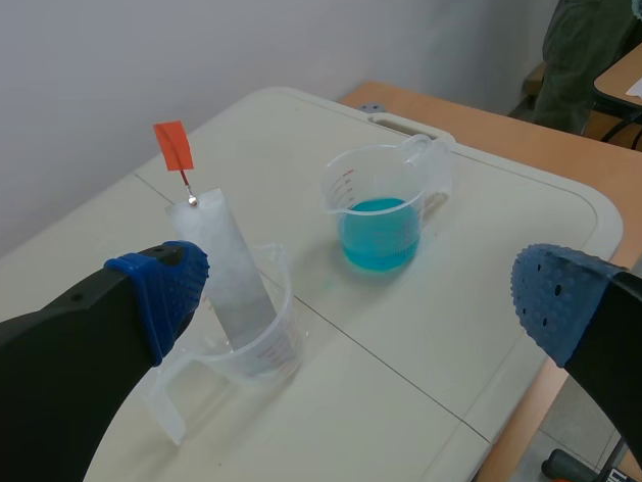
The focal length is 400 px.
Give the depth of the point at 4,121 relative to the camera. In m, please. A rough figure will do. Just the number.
0.57
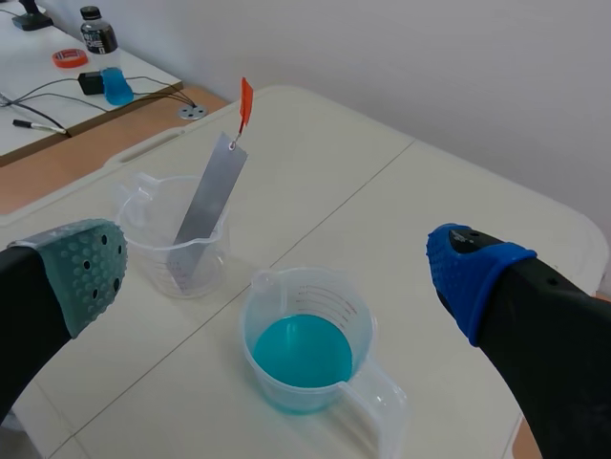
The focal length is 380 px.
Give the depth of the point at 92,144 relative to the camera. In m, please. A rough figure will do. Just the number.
0.87
